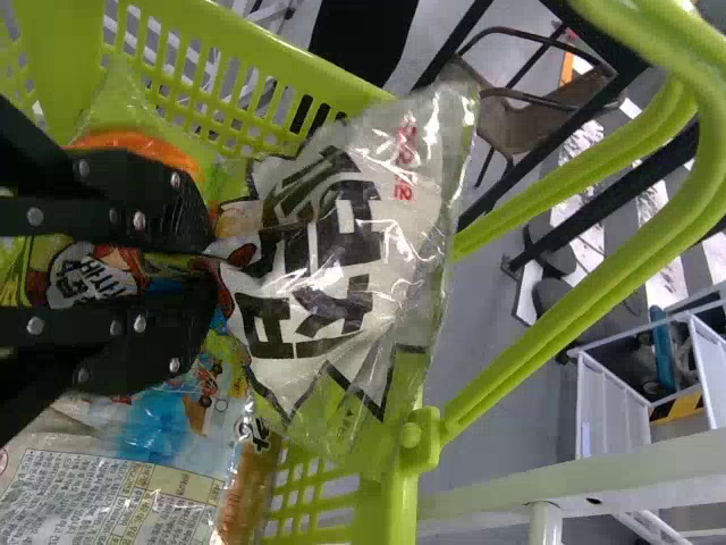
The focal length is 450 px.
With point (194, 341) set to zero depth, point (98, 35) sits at 11 cm.
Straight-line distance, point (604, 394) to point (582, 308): 183 cm.
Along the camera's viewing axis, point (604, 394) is 168 cm out.
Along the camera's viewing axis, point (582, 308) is 12 cm out.
